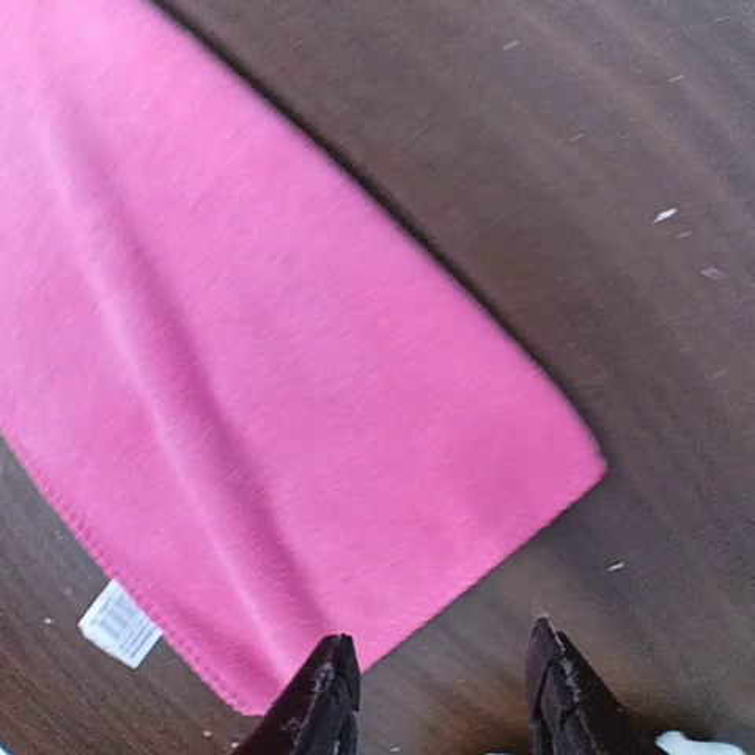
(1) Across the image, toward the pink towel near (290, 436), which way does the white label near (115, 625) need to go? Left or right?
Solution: Right.
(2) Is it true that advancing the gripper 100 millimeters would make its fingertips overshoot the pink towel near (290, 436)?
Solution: Yes.
